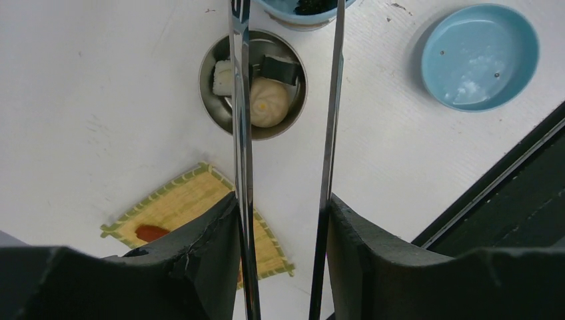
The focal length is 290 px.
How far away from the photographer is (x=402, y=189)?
0.403 m

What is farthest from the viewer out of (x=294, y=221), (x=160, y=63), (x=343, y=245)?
(x=294, y=221)

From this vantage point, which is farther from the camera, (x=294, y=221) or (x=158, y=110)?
(x=294, y=221)

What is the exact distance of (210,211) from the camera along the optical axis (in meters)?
0.112

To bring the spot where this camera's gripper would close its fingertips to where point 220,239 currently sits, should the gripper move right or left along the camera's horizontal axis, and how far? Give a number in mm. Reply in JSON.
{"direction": "left", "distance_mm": 20}

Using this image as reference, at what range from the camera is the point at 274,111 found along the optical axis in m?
0.334

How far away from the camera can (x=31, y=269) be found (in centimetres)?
3.2

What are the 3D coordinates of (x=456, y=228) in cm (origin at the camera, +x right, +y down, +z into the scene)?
(25.5, 9.7, 42.9)

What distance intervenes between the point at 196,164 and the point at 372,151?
24.4cm

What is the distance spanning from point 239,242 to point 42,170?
0.457 metres

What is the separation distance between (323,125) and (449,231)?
0.843ft

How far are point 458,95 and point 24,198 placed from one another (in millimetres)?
637

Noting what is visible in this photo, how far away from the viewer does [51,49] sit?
1.178ft

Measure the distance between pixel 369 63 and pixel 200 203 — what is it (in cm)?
29.7

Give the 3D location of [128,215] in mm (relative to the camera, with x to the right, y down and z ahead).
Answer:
(-234, 78, 427)

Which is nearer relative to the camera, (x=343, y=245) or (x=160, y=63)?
(x=343, y=245)

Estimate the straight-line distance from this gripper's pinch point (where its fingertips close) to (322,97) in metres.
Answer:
0.240

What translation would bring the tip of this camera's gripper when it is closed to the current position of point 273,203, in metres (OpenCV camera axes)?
(-0.017, 0.041, 0.275)

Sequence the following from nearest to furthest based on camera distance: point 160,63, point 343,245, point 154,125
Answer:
point 343,245 < point 160,63 < point 154,125

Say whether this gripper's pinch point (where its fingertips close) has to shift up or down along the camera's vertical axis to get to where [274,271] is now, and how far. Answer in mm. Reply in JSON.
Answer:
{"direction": "down", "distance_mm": 149}

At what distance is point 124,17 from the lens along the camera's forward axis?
0.340 metres

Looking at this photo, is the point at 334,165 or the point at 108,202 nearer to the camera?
the point at 334,165

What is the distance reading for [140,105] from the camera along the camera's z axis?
37.9cm

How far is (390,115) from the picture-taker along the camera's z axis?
365mm

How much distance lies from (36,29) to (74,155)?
0.543ft

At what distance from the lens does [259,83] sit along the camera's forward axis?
328mm

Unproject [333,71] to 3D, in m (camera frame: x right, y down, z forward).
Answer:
(0.057, -0.110, 0.344)
